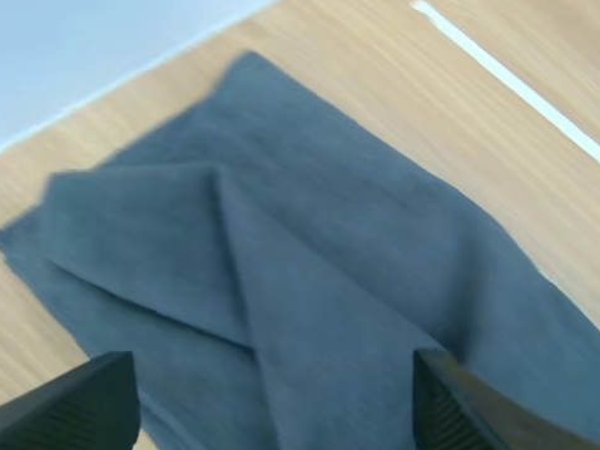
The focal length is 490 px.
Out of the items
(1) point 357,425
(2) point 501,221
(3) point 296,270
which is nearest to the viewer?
(1) point 357,425

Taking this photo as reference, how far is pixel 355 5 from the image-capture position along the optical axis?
331mm

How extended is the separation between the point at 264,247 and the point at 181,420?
0.087 metres

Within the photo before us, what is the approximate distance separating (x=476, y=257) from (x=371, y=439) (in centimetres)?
11.3

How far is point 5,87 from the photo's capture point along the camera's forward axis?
0.242m

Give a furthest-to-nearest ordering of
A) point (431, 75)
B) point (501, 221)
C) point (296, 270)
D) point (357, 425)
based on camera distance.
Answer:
1. point (431, 75)
2. point (501, 221)
3. point (296, 270)
4. point (357, 425)

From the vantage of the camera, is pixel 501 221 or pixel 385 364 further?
pixel 501 221

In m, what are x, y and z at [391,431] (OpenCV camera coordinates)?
(0.041, 0.092, 0.210)

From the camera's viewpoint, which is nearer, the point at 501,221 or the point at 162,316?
the point at 162,316

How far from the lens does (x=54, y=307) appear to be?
0.706ft

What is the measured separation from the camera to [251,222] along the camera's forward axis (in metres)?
0.246

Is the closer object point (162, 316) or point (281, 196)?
point (162, 316)

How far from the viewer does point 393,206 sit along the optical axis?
0.267m

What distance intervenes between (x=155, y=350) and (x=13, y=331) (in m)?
0.061

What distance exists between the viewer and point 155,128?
26.7 cm

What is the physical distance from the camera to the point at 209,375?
0.210 meters

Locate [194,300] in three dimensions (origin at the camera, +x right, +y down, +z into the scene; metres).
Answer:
(-0.048, 0.035, 0.224)

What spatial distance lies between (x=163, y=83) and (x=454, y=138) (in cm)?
17.3

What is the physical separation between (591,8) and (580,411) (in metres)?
0.313

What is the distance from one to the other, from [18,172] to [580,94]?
34.9 centimetres

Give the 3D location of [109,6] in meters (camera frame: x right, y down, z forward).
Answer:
(-0.097, -0.111, 0.258)

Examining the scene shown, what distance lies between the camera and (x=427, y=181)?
278 millimetres

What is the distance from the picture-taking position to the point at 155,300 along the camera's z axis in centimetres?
22.1
